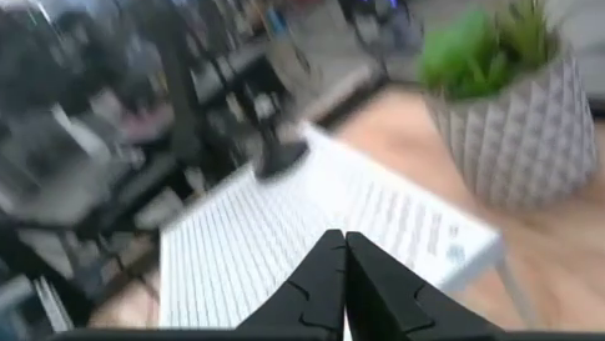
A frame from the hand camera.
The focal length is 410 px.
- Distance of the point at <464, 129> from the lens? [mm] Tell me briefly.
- 363 mm from the camera.
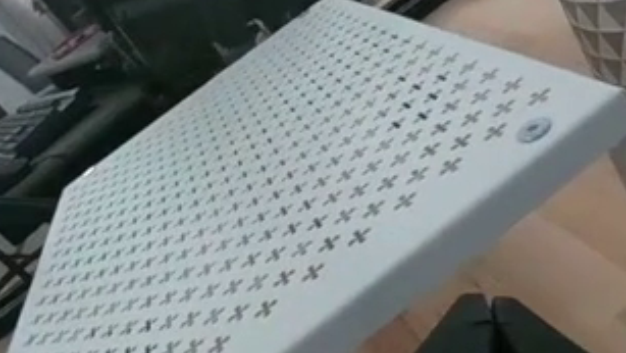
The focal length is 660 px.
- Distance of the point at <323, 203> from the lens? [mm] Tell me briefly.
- 215 mm from the camera.
